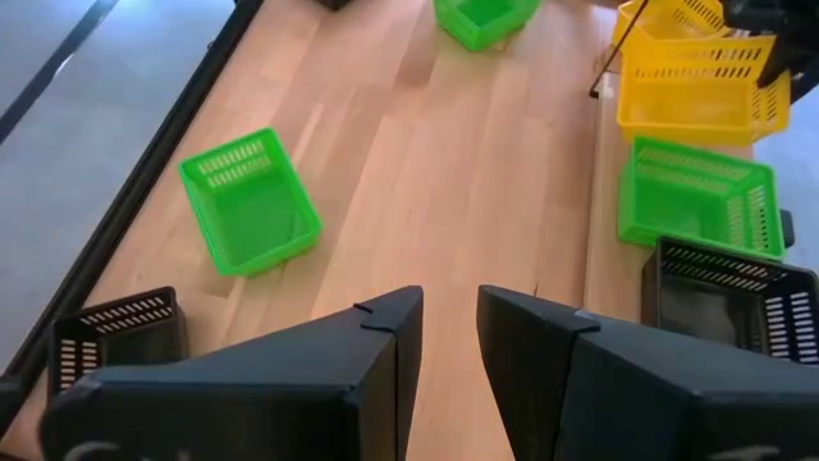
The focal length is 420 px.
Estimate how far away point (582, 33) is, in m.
0.644
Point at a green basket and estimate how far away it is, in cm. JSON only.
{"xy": [257, 217], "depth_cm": 49.1}
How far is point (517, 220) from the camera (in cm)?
50.8
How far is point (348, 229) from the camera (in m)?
0.493
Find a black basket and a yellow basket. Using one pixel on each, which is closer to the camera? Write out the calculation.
Black basket: pixel (126, 332), depth ~ 42.6 cm
Yellow basket: pixel (692, 101), depth ~ 49.6 cm
Comparison: 42.6 < 49.6
Closer to the camera: black basket
